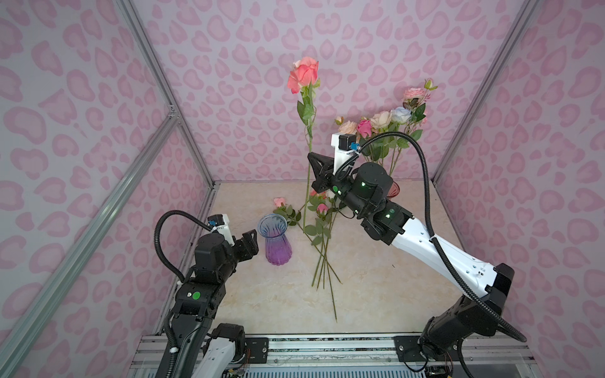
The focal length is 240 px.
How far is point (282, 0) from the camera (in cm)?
72.3
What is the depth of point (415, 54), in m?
0.829
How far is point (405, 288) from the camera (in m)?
0.879
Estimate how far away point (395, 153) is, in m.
0.878
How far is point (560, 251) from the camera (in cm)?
66.2
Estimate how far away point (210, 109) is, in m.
0.969
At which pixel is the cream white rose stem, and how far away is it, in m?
(380, 120), 0.799 m
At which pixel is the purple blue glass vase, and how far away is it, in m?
(272, 226), 0.850 m
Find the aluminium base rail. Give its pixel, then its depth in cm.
(366, 355), 74.1 cm
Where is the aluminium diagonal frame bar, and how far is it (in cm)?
(138, 158), 75.8 cm
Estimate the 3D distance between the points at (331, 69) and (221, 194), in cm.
77.1
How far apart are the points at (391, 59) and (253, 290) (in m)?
0.976
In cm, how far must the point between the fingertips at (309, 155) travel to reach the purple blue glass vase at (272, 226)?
34.6
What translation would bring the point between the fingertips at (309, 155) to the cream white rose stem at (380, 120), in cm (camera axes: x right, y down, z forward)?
23.9, -15.3, 18.8
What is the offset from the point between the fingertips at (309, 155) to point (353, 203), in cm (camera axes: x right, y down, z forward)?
9.9, 12.5, -8.8
